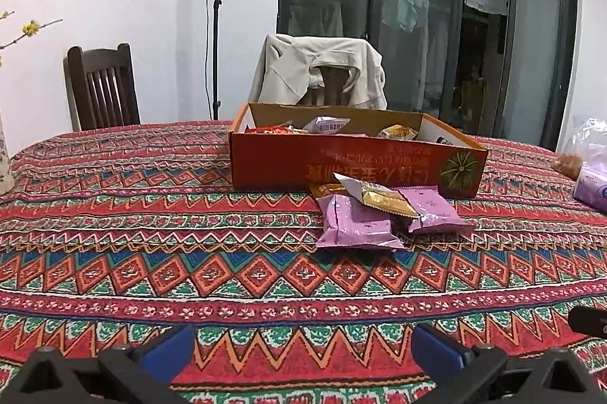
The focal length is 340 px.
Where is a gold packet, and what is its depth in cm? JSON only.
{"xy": [387, 198], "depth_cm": 31.5}
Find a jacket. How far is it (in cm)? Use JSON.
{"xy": [320, 70], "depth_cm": 127.1}
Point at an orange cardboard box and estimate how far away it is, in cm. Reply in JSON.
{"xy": [352, 164], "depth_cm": 38.9}
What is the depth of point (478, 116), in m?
3.375
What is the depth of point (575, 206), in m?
0.447
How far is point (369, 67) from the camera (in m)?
1.252
